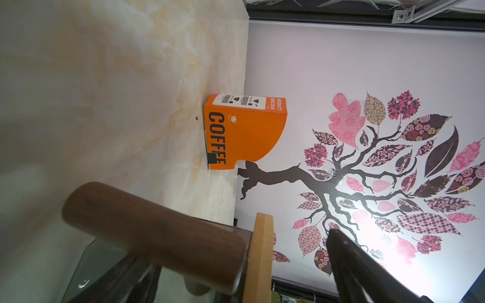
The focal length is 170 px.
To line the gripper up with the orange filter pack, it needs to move 0.3 centimeters right.
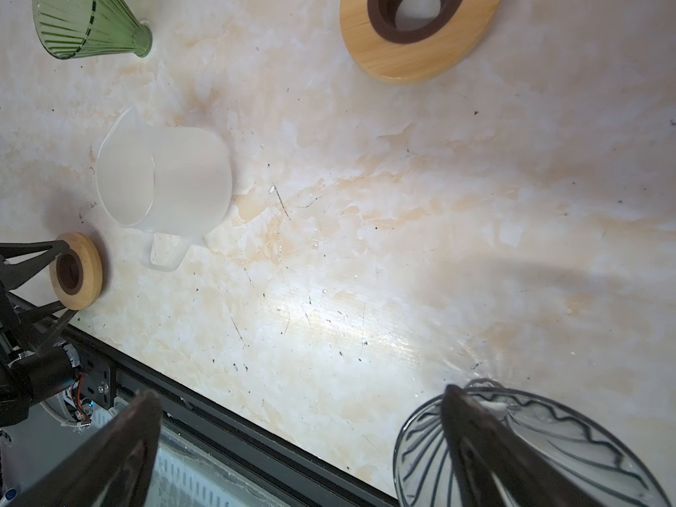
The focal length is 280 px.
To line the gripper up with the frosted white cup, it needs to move 10.7 centimeters left.
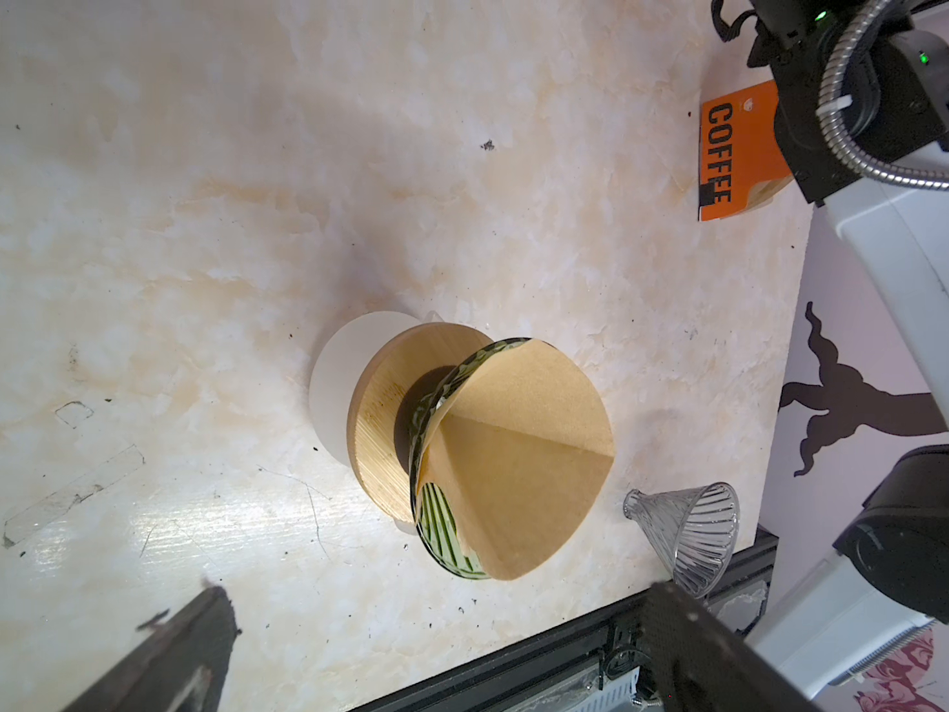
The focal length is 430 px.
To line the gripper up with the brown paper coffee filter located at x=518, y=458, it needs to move 4.3 centimeters right.
